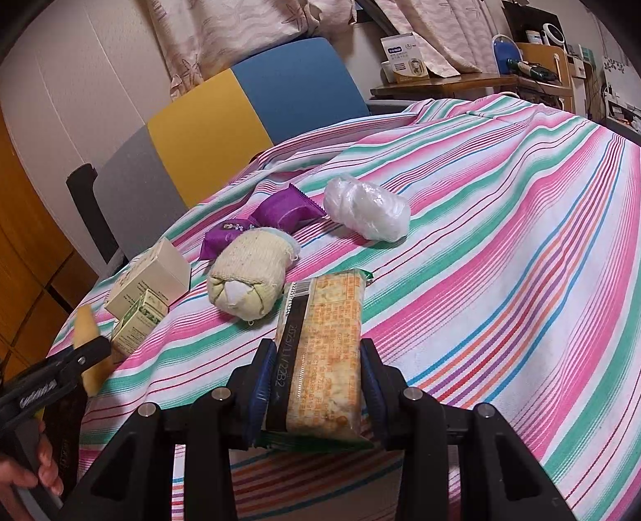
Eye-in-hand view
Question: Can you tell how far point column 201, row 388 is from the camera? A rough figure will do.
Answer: Close to 0.14 metres.

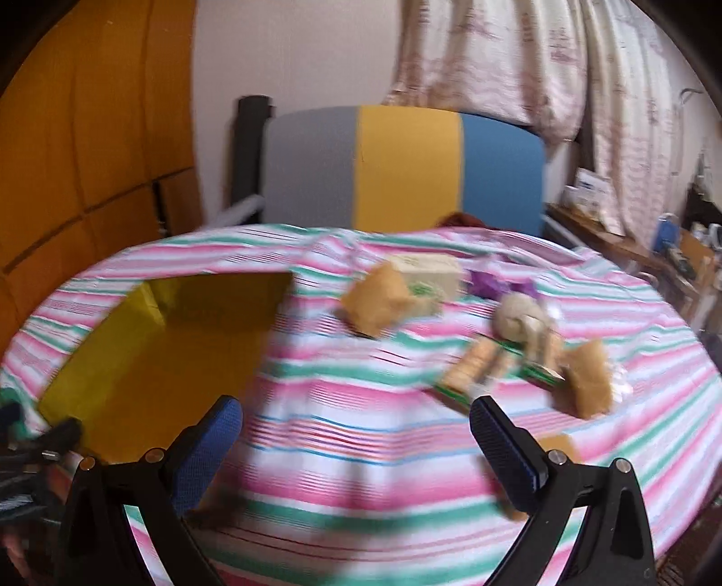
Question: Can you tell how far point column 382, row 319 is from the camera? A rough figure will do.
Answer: Close to 0.29 metres.

